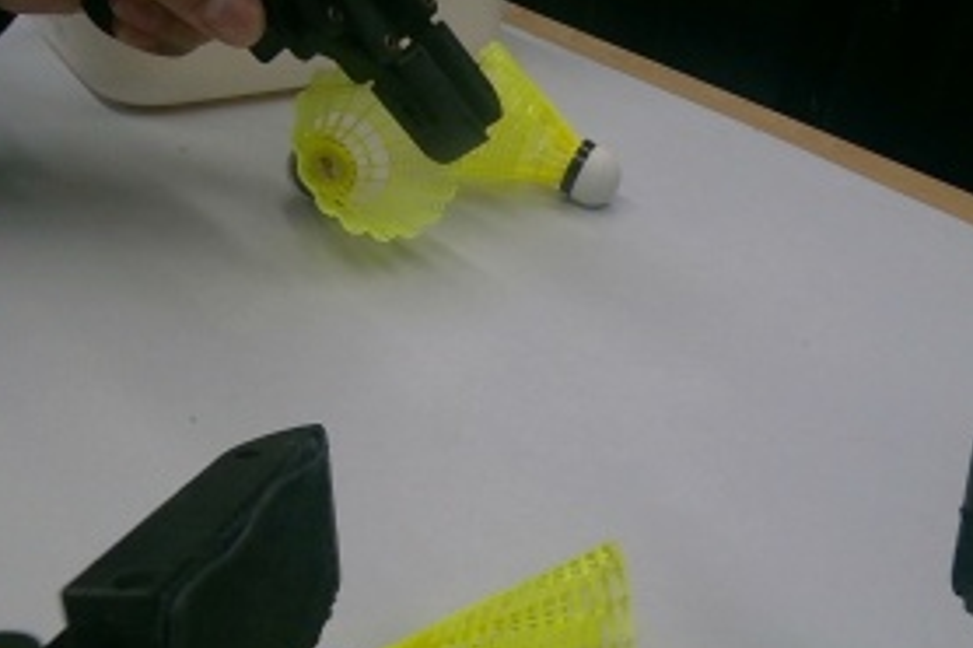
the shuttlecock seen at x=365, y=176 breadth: 0.042 m
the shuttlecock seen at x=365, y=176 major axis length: 0.062 m
